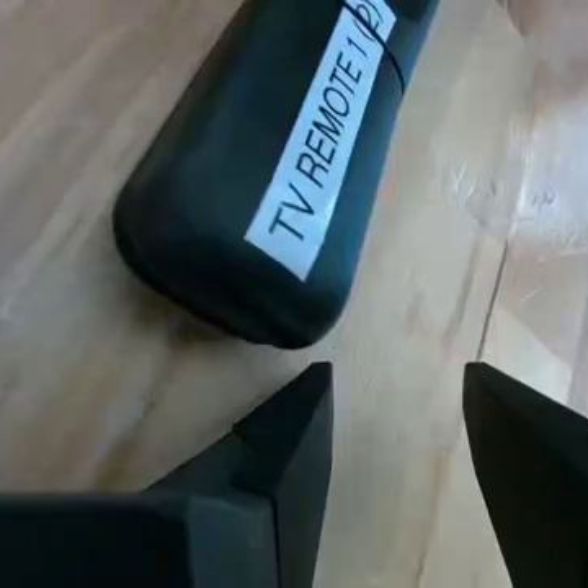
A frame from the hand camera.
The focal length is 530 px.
> In which lateral direction, left or right, does the white label near (x=294, y=213) sit relative to the gripper?
left
> In the end effector's frame, what's the up/down move from the current aim to the white label near (x=294, y=213)?
up: 0.038 metres
